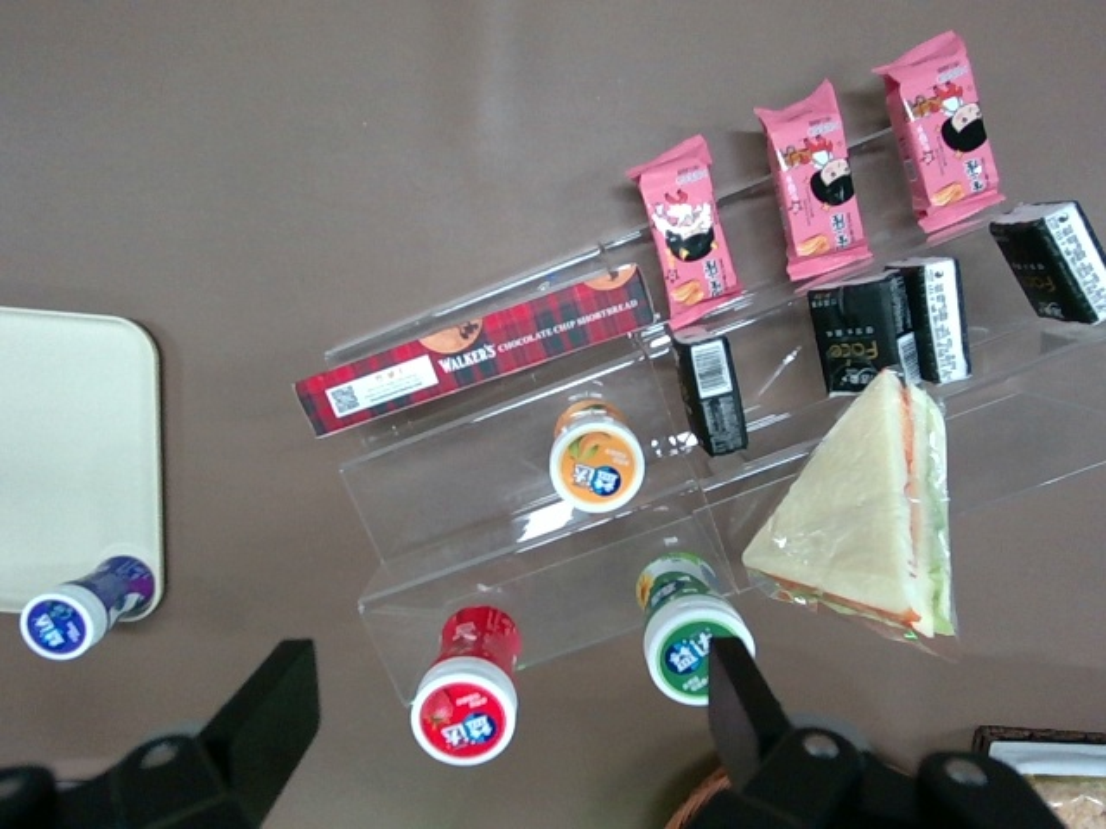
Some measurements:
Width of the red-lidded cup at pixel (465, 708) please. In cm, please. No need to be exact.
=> ~5 cm
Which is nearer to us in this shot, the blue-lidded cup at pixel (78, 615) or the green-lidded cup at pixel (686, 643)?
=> the green-lidded cup
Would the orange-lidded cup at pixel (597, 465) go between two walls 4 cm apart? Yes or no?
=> no
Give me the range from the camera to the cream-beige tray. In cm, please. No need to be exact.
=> ~56 cm
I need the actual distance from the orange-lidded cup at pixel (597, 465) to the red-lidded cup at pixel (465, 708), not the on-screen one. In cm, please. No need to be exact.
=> ~15 cm
